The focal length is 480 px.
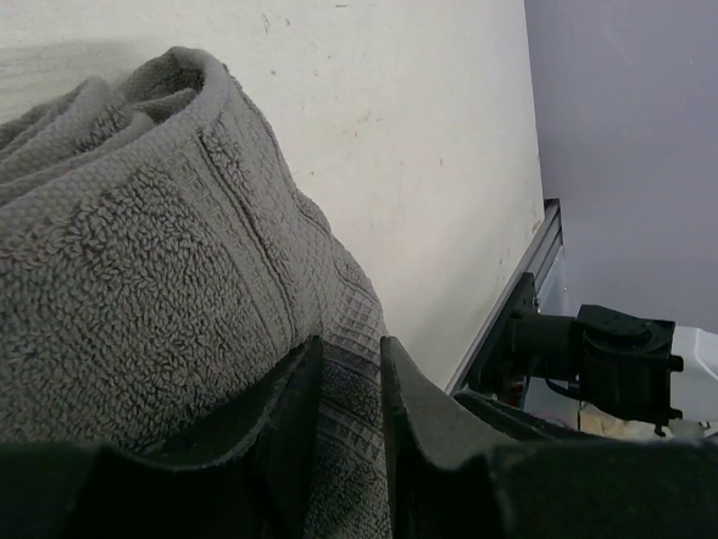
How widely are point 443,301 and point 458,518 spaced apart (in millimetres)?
322

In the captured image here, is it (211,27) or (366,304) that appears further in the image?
(211,27)

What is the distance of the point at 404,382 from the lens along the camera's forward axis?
0.104 meters

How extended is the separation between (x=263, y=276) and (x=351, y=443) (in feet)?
0.183

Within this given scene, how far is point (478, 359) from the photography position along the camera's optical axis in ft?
1.362

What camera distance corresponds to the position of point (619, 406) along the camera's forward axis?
394 millimetres

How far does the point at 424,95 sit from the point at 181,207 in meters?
0.269

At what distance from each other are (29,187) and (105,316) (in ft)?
0.091

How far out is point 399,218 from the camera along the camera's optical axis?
11.99 inches

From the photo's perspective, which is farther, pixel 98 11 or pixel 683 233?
pixel 683 233

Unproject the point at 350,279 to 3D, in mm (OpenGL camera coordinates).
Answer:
(-2, -3, -144)

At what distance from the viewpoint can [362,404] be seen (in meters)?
0.140

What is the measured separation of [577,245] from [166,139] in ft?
2.295

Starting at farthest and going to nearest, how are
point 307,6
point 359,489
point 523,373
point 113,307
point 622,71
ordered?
1. point 622,71
2. point 523,373
3. point 307,6
4. point 359,489
5. point 113,307

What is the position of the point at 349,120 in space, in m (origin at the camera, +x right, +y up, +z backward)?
(-0.005, 0.081, -0.257)

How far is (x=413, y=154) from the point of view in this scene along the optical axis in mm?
320

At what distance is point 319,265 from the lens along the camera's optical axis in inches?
5.33

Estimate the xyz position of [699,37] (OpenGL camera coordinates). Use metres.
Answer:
(0.388, 0.265, -0.520)

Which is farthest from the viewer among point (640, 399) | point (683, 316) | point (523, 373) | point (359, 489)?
point (683, 316)

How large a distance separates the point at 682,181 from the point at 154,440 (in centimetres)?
69.0

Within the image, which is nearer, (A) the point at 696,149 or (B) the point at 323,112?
(B) the point at 323,112

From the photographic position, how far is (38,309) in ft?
0.290

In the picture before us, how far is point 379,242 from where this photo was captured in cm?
28.4
